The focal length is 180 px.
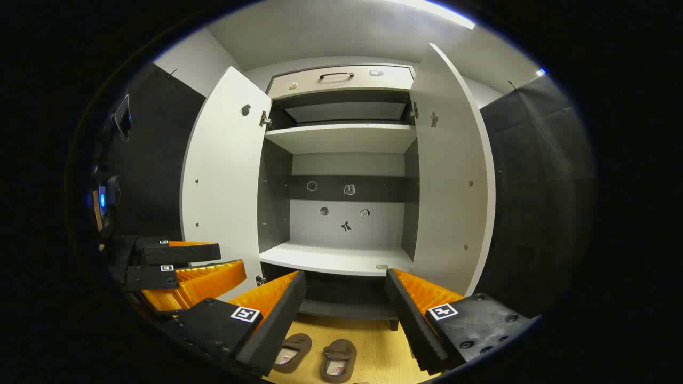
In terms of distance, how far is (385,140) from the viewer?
558 millimetres

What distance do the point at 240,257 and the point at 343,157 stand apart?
58.5cm

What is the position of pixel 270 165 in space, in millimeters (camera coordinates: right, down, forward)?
(-261, -128, 560)

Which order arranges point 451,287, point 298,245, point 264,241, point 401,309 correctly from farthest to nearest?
point 298,245 → point 264,241 → point 451,287 → point 401,309

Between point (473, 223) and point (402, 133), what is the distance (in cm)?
42.0

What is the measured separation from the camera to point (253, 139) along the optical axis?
434 millimetres

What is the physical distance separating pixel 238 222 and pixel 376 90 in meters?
0.620

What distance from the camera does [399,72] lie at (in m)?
0.435

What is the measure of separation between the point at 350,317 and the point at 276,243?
1.331ft

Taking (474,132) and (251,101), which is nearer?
(474,132)

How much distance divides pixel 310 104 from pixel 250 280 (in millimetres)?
719

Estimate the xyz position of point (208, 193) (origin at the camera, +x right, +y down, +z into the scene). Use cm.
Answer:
(-29.4, -0.8, 28.4)

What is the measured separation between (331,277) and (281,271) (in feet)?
0.747

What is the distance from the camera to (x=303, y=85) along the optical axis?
46.9 centimetres

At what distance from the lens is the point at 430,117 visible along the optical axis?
11.90 inches

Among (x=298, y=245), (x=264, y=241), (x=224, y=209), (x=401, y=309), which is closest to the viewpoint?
(x=401, y=309)

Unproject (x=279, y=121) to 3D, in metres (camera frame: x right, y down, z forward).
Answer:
(-0.252, -0.337, 0.578)

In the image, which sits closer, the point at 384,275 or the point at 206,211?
the point at 206,211

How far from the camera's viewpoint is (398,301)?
96mm

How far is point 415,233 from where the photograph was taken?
49.3 cm

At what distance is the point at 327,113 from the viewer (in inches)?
25.97

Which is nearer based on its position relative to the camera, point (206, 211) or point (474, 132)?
point (474, 132)

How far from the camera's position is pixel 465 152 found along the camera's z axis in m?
0.188
